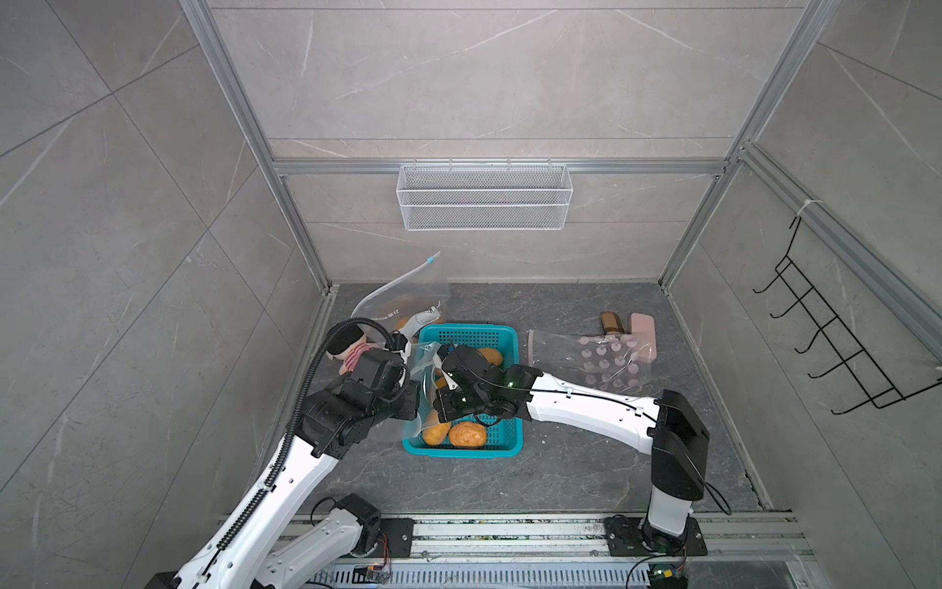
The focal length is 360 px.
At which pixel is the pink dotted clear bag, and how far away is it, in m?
(616, 362), 0.950 m
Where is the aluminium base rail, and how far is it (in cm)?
(416, 550), 74.3 cm
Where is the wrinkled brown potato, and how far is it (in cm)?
(464, 434), 83.9 cm
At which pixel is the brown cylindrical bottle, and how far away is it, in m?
(611, 323), 1.087 m
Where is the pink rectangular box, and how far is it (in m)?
(643, 331), 1.092 m
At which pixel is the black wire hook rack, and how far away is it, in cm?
(880, 392), 59.9 cm
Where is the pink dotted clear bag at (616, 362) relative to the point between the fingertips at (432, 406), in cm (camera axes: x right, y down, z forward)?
46.7, -7.0, 17.2
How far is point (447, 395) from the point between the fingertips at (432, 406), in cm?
10.3
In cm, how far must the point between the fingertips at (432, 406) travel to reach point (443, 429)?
11.0
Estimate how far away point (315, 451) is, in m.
0.435
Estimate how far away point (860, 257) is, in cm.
61.4
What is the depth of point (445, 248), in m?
1.173
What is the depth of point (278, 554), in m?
0.511
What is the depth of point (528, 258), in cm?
119.5
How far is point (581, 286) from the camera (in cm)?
122.1
